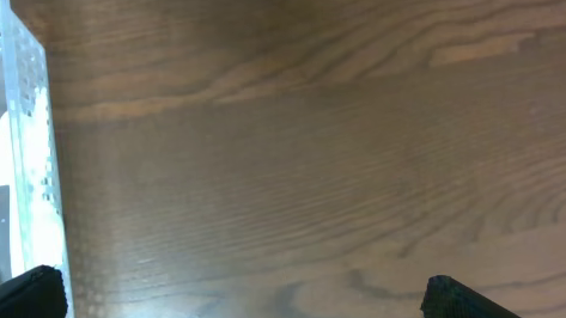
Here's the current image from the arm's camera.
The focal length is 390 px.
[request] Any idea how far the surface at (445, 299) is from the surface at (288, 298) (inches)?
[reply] 11.5 in
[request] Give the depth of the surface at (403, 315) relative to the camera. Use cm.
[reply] 38.0 cm
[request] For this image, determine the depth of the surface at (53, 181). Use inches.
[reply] 12.6 in
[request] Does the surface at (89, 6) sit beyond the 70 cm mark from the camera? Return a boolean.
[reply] false
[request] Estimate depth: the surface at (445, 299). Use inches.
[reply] 3.6 in
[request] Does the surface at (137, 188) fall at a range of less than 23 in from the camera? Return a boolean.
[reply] true
